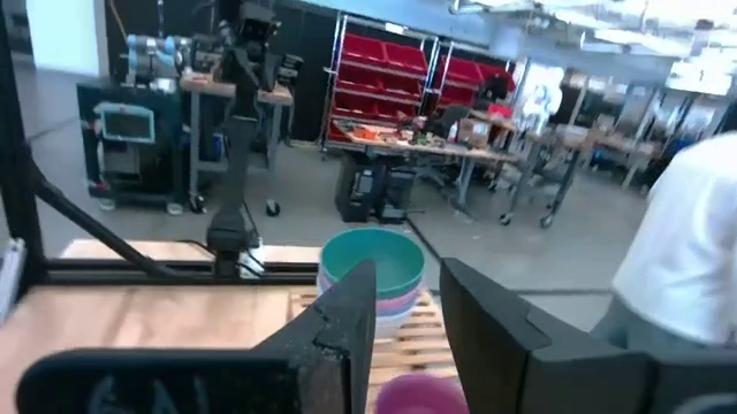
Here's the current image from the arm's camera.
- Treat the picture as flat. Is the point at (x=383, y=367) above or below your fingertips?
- Below
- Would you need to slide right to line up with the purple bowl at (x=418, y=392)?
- Yes
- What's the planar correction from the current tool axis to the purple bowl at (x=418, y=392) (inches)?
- Right by 1.7 inches; down by 11.1 inches
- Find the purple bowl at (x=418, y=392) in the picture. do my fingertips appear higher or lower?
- Higher
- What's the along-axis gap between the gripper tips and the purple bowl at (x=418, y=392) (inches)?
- 8.6 inches
